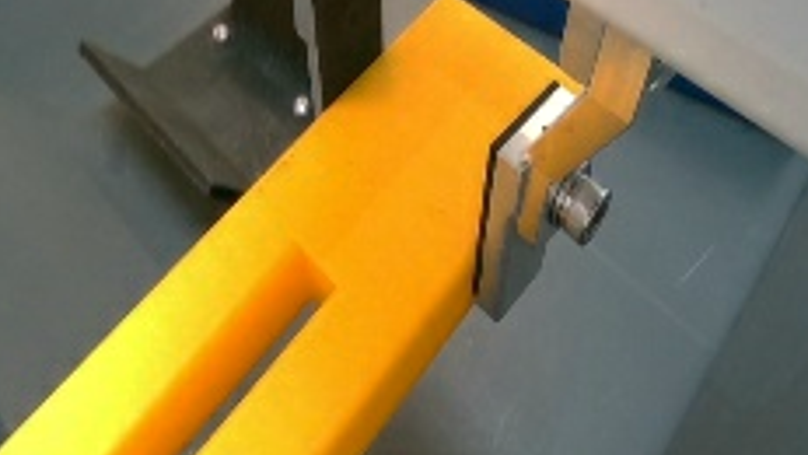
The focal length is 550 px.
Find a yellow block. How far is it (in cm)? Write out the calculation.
Pixel: (372, 215)
Edge pixels: (166, 283), (369, 438)
Size in the image = √((369 − 166)² + (438 − 283)²) = 255 px
True size ≈ 5.9 cm
Distance = focal length × true size / size in the image = 550 × 5.9 / 255 = 12.7 cm
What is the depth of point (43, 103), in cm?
33.2
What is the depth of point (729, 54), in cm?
6.4
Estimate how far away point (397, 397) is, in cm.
13.1
